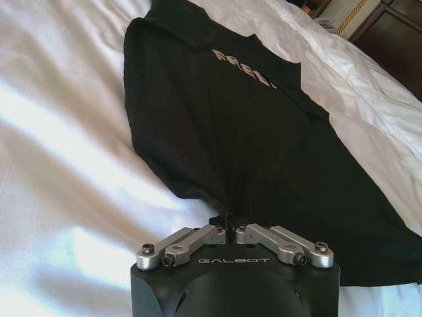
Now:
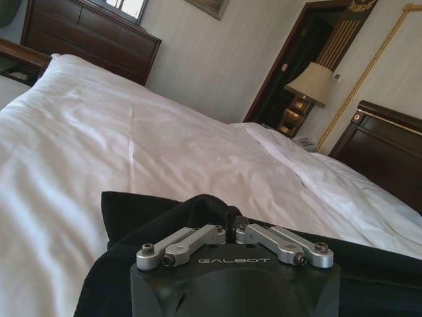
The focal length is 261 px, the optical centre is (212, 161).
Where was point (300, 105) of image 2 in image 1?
out of view
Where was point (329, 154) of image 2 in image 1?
[348, 39]
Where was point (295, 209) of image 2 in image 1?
[296, 57]
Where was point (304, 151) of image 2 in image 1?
[320, 27]
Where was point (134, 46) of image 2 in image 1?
out of view
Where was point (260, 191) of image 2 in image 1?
[267, 35]
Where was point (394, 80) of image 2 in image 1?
out of view
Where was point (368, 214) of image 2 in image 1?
[363, 76]
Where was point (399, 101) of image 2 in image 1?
out of view
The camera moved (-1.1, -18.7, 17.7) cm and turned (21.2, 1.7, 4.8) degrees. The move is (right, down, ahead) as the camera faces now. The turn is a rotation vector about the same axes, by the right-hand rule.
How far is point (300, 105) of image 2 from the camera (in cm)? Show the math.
In image 1: out of view, so can't triangulate
Depth ~ 257.3 cm
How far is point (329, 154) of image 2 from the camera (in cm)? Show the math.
In image 1: (348, 39)
Lens distortion: small
Without the rotation = (348, 39) rotated by (-21.2, -1.7, -4.8) degrees = (320, 135)
Disparity in y = 135 - 154 = -19 px
Pixels from centre = 135 - 161 = -26 px
Depth = (focal length * move down - pixels from centre * move ahead) / disparity = (261 * (-18.7) - (-26) * 17.7) / (-19) = (-4880.7 - (-460.2)) / (-19) = -4420.5 / (-19) = 232.7 cm
